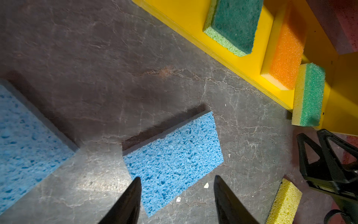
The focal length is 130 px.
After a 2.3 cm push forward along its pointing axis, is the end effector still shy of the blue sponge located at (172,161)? Yes.
